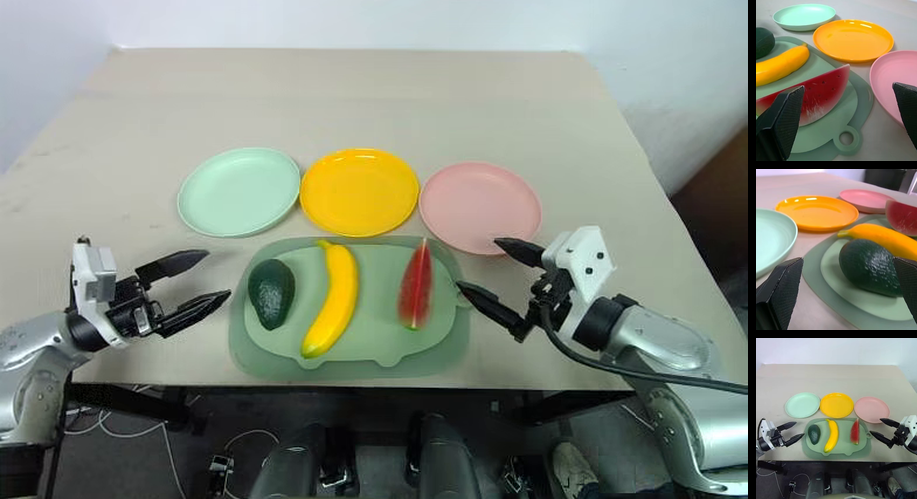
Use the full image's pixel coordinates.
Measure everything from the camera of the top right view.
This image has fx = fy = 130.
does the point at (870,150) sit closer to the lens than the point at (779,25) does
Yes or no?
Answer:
Yes
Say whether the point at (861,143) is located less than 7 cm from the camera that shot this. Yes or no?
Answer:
No
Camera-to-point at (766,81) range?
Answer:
Roughly 21.8 cm
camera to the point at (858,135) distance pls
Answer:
Roughly 17.4 cm
